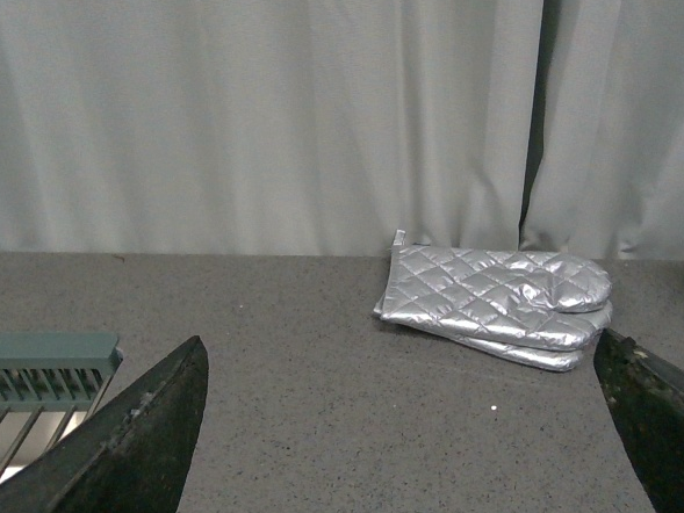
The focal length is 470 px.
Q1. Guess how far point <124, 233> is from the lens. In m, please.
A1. 0.635 m.

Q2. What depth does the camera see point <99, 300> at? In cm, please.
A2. 55.4 cm.

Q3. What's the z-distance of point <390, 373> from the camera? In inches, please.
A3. 18.1 in.

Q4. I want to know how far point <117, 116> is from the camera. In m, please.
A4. 0.549 m.

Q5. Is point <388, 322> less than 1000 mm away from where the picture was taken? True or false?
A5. True.

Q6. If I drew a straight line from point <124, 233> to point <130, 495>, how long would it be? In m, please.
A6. 0.626 m.

